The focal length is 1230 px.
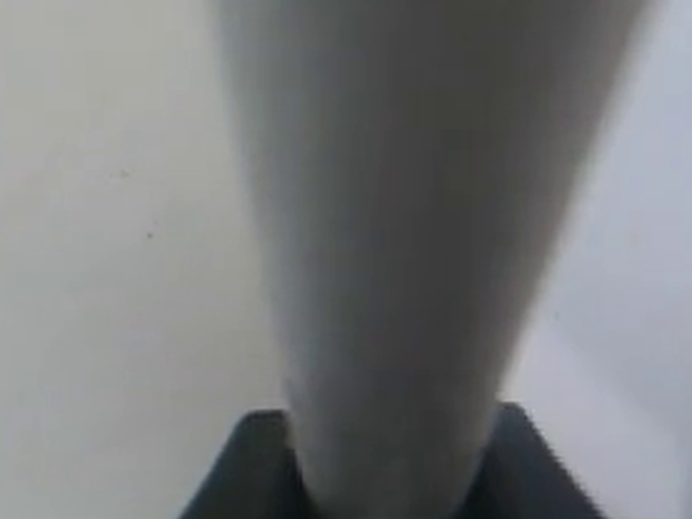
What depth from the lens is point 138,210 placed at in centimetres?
30.3

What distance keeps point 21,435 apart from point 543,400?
0.244 metres

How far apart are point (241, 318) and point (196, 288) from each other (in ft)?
0.057

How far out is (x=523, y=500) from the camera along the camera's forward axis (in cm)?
9.7

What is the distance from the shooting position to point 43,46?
312 millimetres

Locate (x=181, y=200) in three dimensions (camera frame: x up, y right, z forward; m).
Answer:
(0.014, -0.038, 0.286)

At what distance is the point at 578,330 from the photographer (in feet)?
0.653

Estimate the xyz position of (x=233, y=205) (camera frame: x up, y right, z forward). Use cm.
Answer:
(1.2, -2.5, 27.0)

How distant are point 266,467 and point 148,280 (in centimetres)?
21.0

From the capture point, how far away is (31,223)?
1.151 feet

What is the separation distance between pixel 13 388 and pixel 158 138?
148mm

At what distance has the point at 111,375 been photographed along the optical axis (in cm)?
34.2

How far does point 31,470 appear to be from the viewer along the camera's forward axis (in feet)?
1.344

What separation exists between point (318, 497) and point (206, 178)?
169 mm

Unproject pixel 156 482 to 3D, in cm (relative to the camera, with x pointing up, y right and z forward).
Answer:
(-6.1, -5.2, 34.4)

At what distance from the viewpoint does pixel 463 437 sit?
104 millimetres

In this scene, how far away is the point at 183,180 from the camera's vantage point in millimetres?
282

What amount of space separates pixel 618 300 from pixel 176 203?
12.8 cm
